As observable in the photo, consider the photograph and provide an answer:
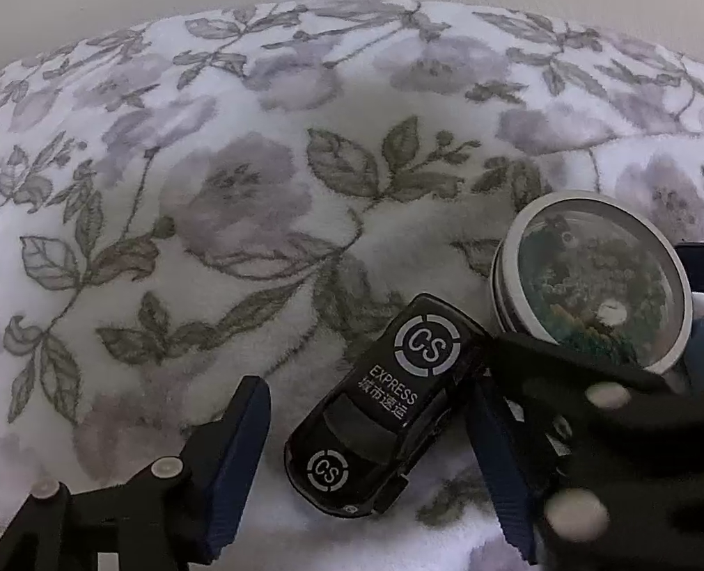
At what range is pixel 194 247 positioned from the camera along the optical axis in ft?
0.533

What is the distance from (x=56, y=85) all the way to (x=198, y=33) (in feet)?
0.404

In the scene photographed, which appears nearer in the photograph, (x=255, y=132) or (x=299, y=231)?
(x=299, y=231)

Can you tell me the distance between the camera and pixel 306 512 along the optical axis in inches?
4.49

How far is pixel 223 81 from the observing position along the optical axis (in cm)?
21.8

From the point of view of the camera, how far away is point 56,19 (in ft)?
0.903

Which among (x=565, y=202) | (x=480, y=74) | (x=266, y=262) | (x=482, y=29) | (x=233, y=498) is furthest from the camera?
(x=482, y=29)

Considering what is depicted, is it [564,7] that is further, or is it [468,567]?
[564,7]

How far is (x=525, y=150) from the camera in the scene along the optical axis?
17.9cm

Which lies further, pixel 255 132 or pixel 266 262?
pixel 255 132

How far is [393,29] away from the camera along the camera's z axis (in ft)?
0.764

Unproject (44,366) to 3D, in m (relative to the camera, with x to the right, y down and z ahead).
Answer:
(-0.126, 0.034, 0.140)

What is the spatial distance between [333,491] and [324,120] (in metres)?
0.160

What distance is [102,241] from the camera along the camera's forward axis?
0.168 meters

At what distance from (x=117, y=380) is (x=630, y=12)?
0.398m

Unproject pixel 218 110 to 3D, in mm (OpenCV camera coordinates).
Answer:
(-71, -92, 204)

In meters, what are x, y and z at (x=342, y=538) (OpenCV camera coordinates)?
(-0.003, 0.074, 0.109)

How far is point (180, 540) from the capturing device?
0.064 m

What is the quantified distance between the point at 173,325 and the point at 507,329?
0.114 meters

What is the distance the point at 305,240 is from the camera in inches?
6.33

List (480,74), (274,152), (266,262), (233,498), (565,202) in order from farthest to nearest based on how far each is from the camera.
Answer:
1. (480,74)
2. (274,152)
3. (266,262)
4. (565,202)
5. (233,498)

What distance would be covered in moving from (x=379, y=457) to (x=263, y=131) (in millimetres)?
156

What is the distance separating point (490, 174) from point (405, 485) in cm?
11.9
